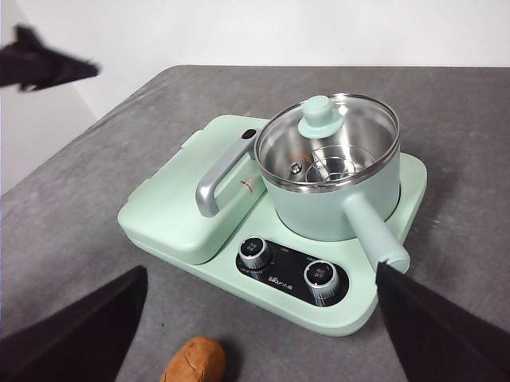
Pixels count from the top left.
Under 22 centimetres from my fingertips to the lid located at 327,142?
A) Yes
B) No
=> B) No
Forward distance along the tool axis, fingertips to the knob located at 321,278?
A) 19.4 centimetres
B) 37.2 centimetres
=> A) 19.4 centimetres
If you want to line up with the knob located at 321,278, is it a left or a right move?
A) right
B) left
=> A) right
Would you say the end effector should go up or down, in its camera view, to point directly at the knob located at 321,278?
A) up
B) down
=> B) down
